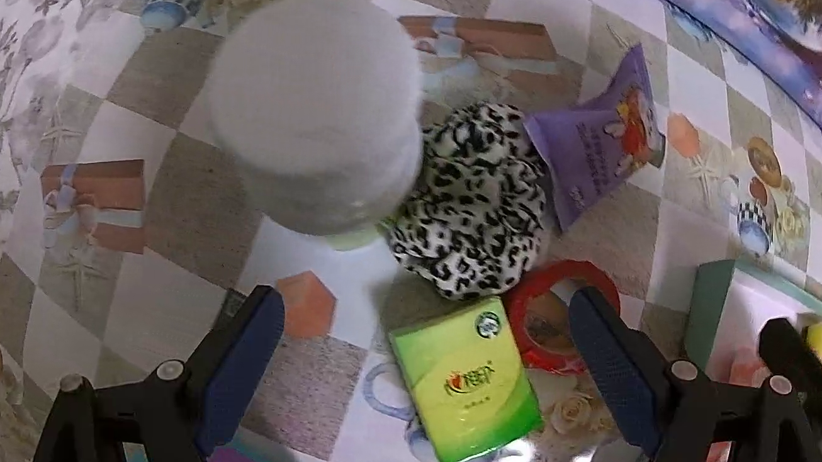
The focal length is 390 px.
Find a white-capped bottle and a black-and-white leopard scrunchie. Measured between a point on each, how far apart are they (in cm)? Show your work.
White-capped bottle: pixel (316, 111), depth ~ 7.7 cm
Black-and-white leopard scrunchie: pixel (476, 206), depth ~ 15.0 cm
Difference in the image plane ~ 4.9 cm
Depth difference = 15.0 - 7.7 = 7.3 cm
Distance = sqrt(difference in the image plane**2 + depth difference**2) = sqrt(4.9**2 + 7.3**2) = 8.8 cm
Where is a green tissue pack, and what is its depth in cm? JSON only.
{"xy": [462, 382], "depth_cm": 13.7}
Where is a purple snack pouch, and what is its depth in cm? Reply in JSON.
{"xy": [604, 136], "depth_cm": 15.9}
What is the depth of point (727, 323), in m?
0.176
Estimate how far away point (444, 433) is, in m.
0.130
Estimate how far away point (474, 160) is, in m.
0.146
